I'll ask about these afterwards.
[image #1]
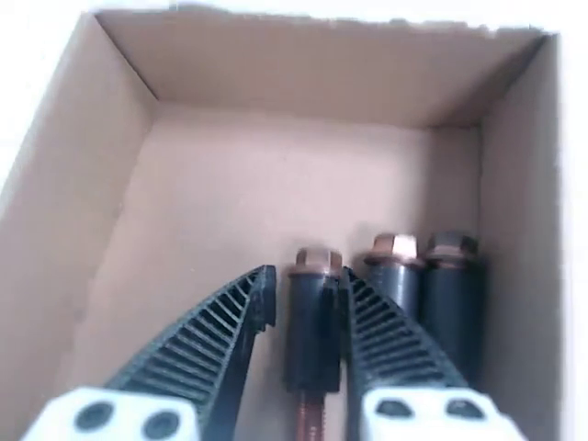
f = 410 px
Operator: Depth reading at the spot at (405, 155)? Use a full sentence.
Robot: In this image, the depth of the spot at (405, 155) is roughly 16.3 cm.
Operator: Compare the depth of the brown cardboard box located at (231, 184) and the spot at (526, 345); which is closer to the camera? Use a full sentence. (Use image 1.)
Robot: Measured from the camera, the closer of the brown cardboard box located at (231, 184) and the spot at (526, 345) is the spot at (526, 345).
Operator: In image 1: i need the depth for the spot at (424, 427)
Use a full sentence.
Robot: From the look of it, the spot at (424, 427) is 7.1 cm from the camera.
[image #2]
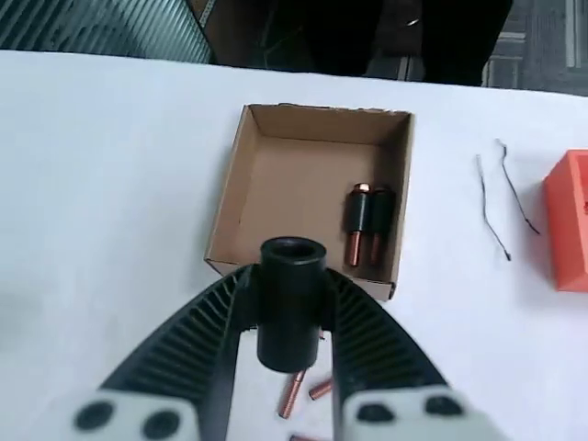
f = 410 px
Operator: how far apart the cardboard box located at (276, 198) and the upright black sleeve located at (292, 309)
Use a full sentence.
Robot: The distance of the cardboard box located at (276, 198) from the upright black sleeve located at (292, 309) is about 27.1 cm.
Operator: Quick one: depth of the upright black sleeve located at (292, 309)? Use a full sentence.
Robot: The camera's distance to the upright black sleeve located at (292, 309) comes out to 12.6 cm.
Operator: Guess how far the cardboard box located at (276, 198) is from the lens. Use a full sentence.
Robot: Relative to the camera, the cardboard box located at (276, 198) sits at a depth of 39.2 cm.
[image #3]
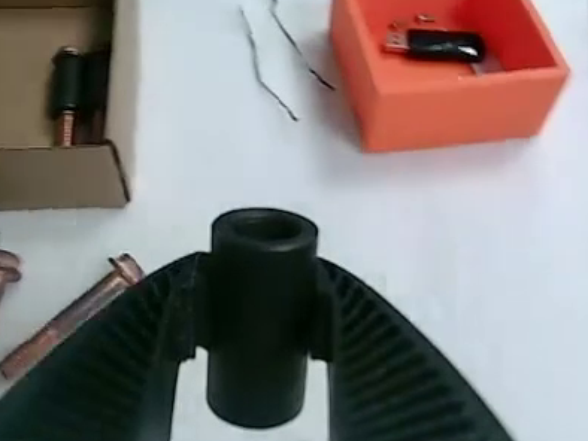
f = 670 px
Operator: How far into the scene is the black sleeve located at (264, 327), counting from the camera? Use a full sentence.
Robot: The camera sees the black sleeve located at (264, 327) at a depth of 13.2 cm.
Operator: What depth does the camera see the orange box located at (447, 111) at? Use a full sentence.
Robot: From the look of it, the orange box located at (447, 111) is 34.2 cm from the camera.
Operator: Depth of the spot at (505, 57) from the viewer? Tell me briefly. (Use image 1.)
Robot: The spot at (505, 57) is at a depth of 12.6 cm.
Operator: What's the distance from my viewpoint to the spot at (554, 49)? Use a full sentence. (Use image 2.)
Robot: The distance between the lens and the spot at (554, 49) is 115.1 cm.
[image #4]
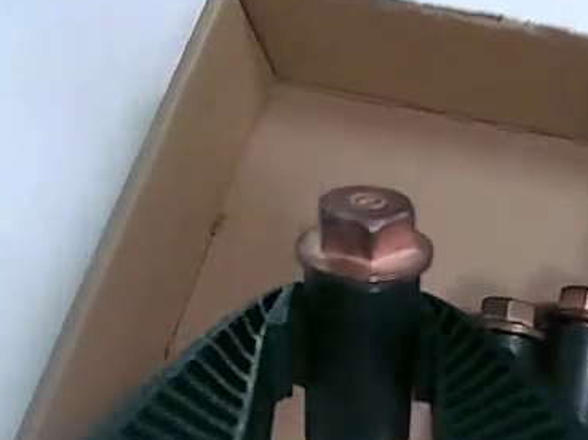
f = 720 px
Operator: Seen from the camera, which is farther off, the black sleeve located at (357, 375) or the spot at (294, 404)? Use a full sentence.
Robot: When the black sleeve located at (357, 375) and the spot at (294, 404) are compared by camera distance, the farther is the spot at (294, 404).
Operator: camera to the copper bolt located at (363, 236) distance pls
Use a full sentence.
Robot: The depth at the copper bolt located at (363, 236) is 11.7 cm.
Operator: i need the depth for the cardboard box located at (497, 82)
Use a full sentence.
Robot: Seen from the camera, the cardboard box located at (497, 82) lies at a depth of 20.0 cm.
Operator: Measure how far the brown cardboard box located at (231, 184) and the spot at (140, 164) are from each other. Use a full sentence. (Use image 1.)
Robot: The estimated distance from the spot at (140, 164) to the brown cardboard box located at (231, 184) is 4.2 cm.
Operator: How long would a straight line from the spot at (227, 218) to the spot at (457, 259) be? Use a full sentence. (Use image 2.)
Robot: The spot at (457, 259) lies at a distance from the spot at (227, 218) of about 19.7 cm.
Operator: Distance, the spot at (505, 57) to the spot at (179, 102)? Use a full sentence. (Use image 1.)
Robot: The actual distance between the spot at (505, 57) and the spot at (179, 102) is close to 12.9 cm.
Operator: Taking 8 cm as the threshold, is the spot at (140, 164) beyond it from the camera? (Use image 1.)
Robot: Yep.
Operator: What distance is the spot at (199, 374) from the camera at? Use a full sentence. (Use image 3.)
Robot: The camera sees the spot at (199, 374) at a depth of 30.0 cm.
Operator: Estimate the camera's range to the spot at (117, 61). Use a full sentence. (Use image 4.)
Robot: The estimated depth of the spot at (117, 61) from the camera is 26.2 cm.
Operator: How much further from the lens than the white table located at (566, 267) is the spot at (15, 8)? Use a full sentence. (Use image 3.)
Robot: Subtracting the depth of the white table located at (566, 267) from that of the spot at (15, 8) gives 7.0 cm.
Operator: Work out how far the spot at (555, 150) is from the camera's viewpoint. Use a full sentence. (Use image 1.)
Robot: The photo places the spot at (555, 150) at a depth of 10.2 cm.
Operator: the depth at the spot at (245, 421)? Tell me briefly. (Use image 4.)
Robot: The spot at (245, 421) sits 9.9 cm from the camera.
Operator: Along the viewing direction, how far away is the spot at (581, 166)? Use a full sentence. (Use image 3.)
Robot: The distance from the camera to the spot at (581, 166) is 36.7 cm.
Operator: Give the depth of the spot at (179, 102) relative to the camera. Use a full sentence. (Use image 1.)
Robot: The range from the camera to the spot at (179, 102) is 18.3 cm.
